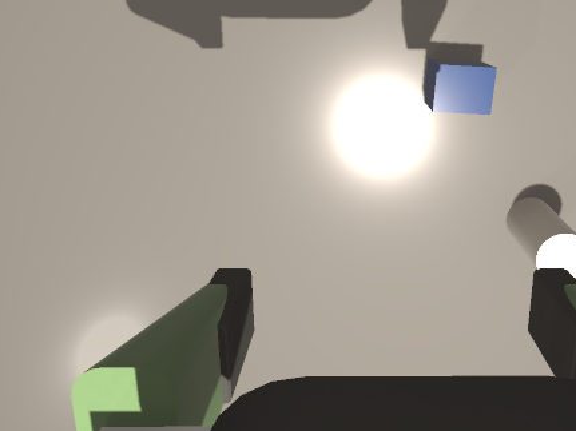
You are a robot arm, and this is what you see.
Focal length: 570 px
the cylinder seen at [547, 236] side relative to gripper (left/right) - right
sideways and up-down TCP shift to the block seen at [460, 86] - right by 44 millimeters and up by 37 millimeters
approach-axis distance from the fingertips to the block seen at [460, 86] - 162 millimeters
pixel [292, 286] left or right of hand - left
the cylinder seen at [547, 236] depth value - 289 millimeters
